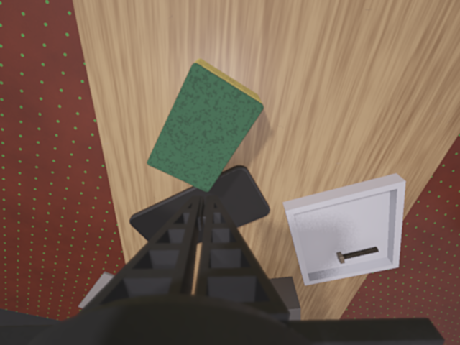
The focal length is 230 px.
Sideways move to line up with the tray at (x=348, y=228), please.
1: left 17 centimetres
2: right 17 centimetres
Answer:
2: right 17 centimetres
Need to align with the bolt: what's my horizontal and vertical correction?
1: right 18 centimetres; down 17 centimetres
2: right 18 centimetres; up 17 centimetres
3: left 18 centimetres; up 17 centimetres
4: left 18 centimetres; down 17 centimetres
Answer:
1: right 18 centimetres; down 17 centimetres
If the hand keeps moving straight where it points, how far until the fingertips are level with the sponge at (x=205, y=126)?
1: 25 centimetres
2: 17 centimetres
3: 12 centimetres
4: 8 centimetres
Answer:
4: 8 centimetres
